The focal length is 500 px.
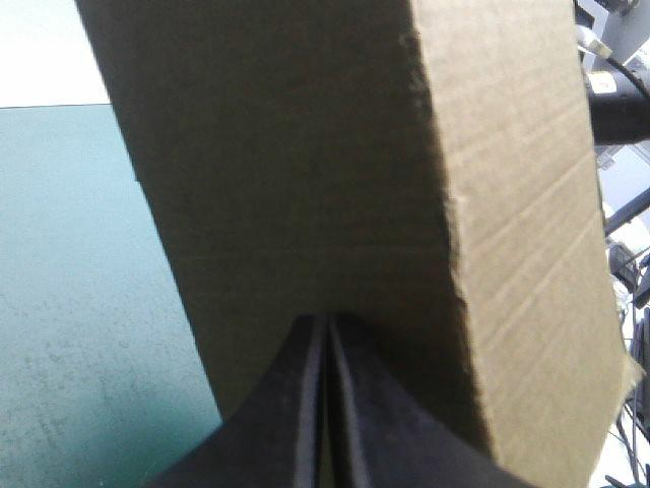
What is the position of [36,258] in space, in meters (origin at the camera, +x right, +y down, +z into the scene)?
(-0.279, 0.039, 0.498)

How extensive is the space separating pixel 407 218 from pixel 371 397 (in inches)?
1.53

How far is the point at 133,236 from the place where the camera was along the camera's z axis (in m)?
0.57

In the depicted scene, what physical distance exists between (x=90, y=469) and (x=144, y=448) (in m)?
0.04

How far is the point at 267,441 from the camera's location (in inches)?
2.69

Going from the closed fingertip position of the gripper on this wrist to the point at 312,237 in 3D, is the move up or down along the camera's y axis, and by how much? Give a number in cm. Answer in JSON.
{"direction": "up", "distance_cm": 2.7}

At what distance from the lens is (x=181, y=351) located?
0.50m

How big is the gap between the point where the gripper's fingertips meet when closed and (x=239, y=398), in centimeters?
5.9

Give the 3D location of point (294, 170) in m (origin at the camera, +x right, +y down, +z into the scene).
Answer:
(-0.006, -0.012, 0.119)

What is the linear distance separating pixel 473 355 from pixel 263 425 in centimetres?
5.3

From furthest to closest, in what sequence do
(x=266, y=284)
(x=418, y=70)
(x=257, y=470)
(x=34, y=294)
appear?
1. (x=34, y=294)
2. (x=266, y=284)
3. (x=418, y=70)
4. (x=257, y=470)

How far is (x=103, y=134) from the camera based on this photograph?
0.67 m

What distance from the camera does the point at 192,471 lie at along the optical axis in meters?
0.06

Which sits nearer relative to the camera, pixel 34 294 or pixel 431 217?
pixel 431 217

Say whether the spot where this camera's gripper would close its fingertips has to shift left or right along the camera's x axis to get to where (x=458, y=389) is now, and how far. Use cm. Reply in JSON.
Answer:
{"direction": "right", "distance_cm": 2.8}

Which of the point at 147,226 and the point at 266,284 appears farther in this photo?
the point at 147,226

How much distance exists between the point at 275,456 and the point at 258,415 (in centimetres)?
1.2

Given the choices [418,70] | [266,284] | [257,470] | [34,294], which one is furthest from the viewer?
[34,294]

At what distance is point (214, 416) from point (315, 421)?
433 mm

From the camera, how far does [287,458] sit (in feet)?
0.21

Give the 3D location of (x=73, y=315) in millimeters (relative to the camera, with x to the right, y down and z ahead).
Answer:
(-232, 91, 476)

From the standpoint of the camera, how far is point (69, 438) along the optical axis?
1.331 feet

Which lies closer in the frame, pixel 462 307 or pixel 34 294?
pixel 462 307

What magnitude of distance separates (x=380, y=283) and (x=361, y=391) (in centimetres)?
3.5

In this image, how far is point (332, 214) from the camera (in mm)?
116

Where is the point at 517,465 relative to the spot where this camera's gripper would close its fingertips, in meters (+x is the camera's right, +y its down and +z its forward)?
(0.045, 0.027, 0.000)

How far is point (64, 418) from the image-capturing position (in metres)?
0.41
